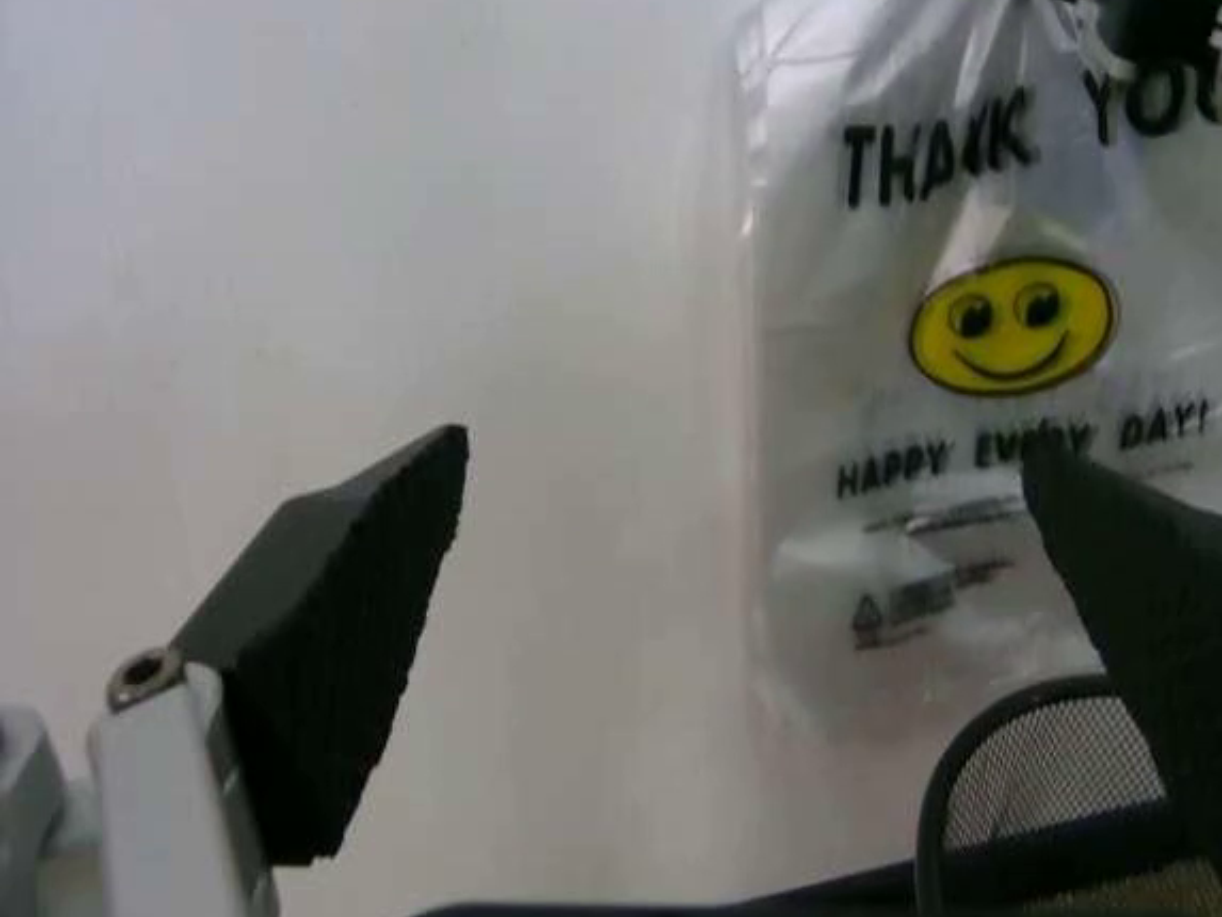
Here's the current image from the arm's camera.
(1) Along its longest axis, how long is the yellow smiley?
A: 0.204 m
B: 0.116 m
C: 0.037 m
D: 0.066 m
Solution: B
